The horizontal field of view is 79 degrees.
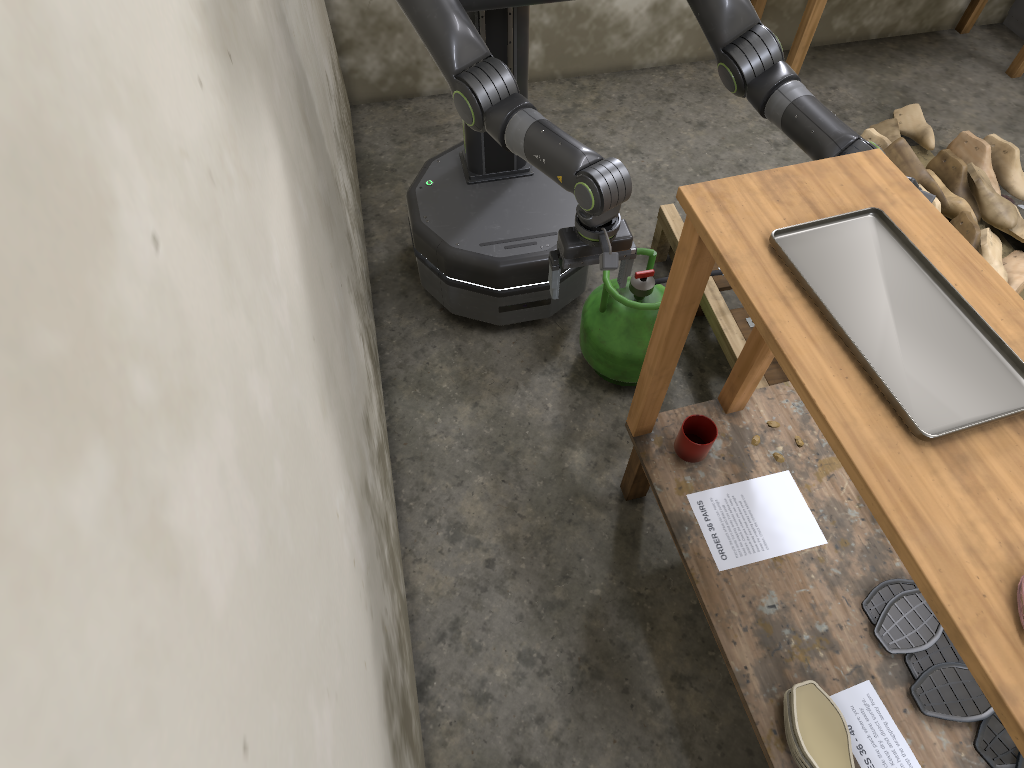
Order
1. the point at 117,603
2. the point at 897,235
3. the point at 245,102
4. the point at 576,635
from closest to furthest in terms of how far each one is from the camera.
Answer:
1. the point at 117,603
2. the point at 245,102
3. the point at 897,235
4. the point at 576,635

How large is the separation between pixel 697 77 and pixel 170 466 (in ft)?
8.275

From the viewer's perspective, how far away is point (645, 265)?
1.832 metres

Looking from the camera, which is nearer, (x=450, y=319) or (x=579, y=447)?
(x=579, y=447)

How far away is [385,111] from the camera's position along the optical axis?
89.04 inches

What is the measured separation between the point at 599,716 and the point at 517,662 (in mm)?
183

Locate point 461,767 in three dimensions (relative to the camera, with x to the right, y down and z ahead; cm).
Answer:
(-9.3, 70.5, 114.2)

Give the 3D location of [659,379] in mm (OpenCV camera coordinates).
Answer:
(253, -8, 1067)

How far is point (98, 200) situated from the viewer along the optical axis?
0.320 metres

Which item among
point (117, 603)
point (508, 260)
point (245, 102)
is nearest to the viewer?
point (117, 603)

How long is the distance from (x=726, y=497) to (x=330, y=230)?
895 mm

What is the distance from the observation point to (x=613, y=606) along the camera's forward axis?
1298mm

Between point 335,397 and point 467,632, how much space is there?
63.5 centimetres

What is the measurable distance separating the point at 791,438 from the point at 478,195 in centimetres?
95.8

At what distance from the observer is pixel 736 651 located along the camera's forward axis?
101.5 cm

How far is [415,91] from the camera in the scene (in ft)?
7.514

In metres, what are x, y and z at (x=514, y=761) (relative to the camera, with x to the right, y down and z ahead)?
(0.005, 0.697, 1.147)

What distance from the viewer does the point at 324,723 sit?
0.553 metres

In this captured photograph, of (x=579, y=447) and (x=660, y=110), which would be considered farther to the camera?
(x=660, y=110)

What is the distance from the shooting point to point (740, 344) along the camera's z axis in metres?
1.446

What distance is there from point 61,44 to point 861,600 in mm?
1234

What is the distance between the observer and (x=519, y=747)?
1.159 meters

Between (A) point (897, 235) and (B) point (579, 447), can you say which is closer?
(A) point (897, 235)
